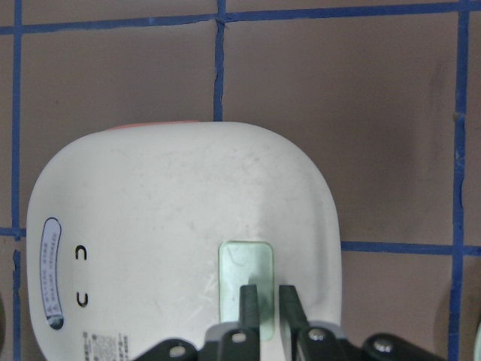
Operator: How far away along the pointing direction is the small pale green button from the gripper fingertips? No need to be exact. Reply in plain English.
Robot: Looks like 2 centimetres.
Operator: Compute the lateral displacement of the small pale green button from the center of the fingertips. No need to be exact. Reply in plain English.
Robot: 1 centimetre left, approximately.
